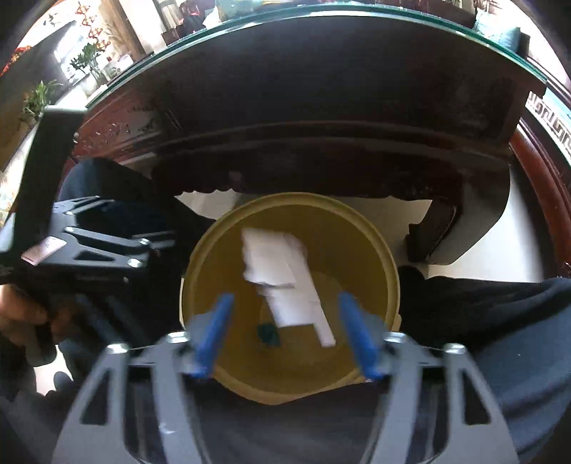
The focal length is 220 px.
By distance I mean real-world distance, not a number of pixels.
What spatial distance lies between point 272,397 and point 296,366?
202mm

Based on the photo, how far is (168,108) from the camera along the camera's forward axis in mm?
237

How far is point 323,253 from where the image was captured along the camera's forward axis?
0.431 m

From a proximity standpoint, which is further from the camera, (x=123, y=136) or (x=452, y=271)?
(x=452, y=271)

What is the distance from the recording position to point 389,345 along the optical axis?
75 millimetres

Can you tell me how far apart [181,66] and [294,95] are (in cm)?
14.1

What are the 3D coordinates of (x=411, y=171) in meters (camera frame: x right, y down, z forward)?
(0.164, -0.088, 0.240)

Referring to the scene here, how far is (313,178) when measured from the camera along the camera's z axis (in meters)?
0.298

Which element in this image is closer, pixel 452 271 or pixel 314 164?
pixel 314 164

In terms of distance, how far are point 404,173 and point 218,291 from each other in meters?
0.329

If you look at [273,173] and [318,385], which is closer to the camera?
[318,385]

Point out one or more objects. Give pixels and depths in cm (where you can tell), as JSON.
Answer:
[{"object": "dark carved wooden table", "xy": [321, 107], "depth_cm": 21.3}, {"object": "folded white paper", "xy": [282, 271]}]

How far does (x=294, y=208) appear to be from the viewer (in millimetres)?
320

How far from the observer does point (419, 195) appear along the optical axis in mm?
261

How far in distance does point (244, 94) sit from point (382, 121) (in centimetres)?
16.3

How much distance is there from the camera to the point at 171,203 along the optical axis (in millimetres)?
320

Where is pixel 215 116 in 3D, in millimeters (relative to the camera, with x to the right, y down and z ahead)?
(-92, -163, 248)

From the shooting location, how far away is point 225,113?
243 millimetres
